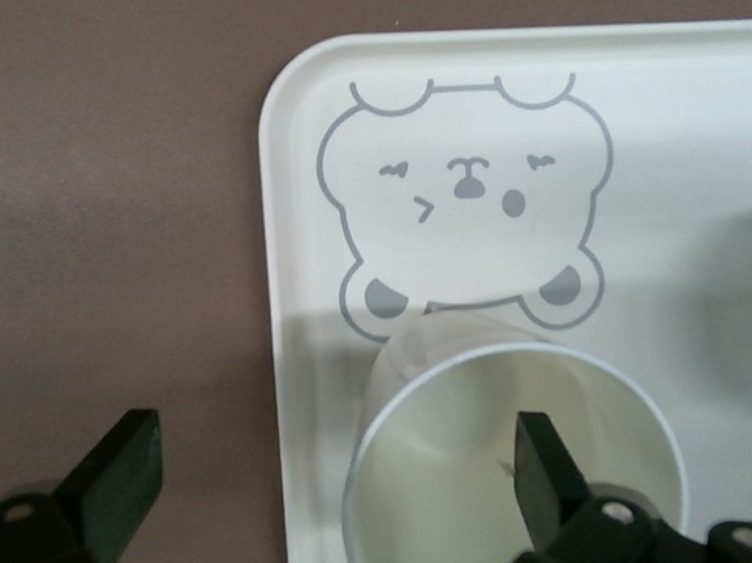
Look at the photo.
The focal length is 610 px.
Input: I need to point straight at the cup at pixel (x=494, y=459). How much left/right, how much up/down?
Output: The lateral and vertical move bringing the gripper in line with the cup at pixel (x=494, y=459) is 5.2cm to the right and 2.7cm down.
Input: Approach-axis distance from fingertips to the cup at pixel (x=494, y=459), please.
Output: The remaining forward travel before the fingers are even with the cup at pixel (x=494, y=459) is 4.4cm.
